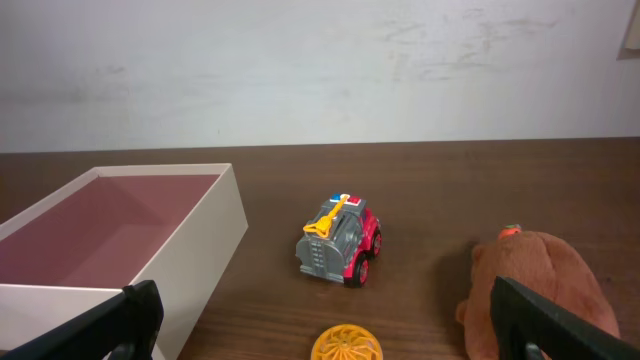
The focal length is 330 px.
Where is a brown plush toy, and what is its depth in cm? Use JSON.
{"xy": [546, 285], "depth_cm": 20.3}
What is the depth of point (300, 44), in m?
0.56
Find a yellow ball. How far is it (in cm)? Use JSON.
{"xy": [348, 344], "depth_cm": 23.9}
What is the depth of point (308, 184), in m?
0.51
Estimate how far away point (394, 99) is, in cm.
58.0
